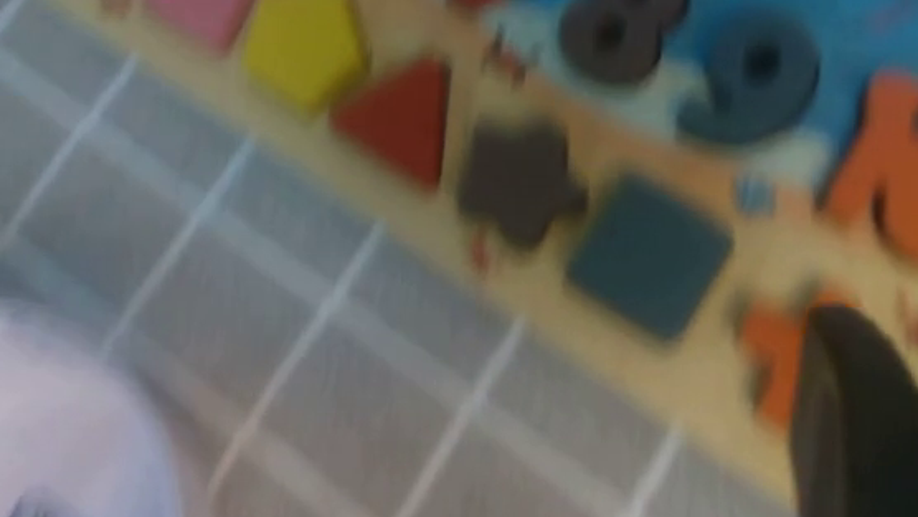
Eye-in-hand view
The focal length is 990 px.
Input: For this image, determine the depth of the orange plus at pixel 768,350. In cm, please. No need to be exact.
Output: 25 cm.
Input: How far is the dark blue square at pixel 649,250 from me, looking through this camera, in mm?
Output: 264 mm.
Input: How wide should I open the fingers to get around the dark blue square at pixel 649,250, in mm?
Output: 36 mm.
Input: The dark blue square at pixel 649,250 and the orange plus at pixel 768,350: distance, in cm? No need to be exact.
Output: 4 cm.
